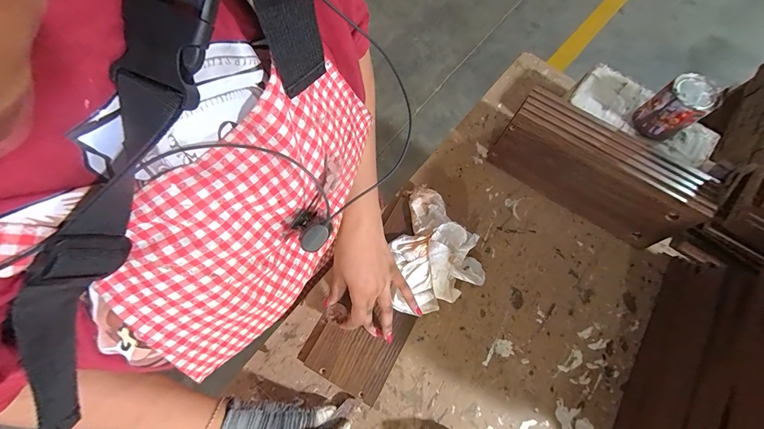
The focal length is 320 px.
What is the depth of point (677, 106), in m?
0.442
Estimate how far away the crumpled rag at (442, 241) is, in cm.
50.3
